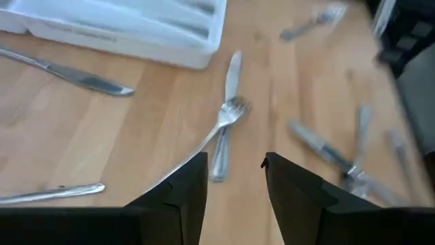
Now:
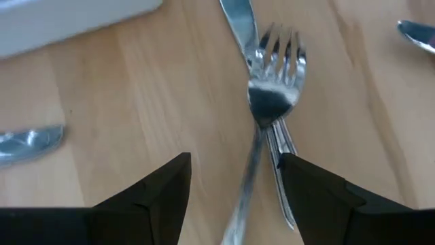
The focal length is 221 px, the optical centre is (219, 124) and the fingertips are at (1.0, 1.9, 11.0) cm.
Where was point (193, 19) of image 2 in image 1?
[212, 78]
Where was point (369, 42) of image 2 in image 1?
[279, 123]
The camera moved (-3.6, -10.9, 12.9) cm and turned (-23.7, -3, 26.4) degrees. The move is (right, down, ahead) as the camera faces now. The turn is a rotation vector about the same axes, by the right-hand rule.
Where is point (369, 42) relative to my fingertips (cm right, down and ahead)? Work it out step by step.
Match in image 1: (279, 123)
Lens distortion: small
With the camera's turn undone = (279, 123) rotated by (23.7, 3, -26.4) degrees = (269, -7)
Parallax in x = 269 - 369 = -100 px
Pixels from centre = 269 - 219 = 50 px
Depth = (focal length * move right - pixels from centre * move ahead) / parallax = (221 * (-3.6) - 50 * 12.9) / (-100) = (-795.6 - 645) / (-100) = -1440.6 / (-100) = 14.4 cm
Right of the camera = (x - centre x) * depth / focal length = (369 - 219) * 14.4 / 221 = 9.8 cm
Down from the camera = (y - centre y) * depth / focal length = (42 - 124) * 14.4 / 221 = -5.3 cm
Offset = (right, down, depth) - fingertips = (9.8, -5.3, 14.4) - (1.0, 1.9, 11.0) = (8.8, -7.2, 3.4) cm
Between the fingers? no
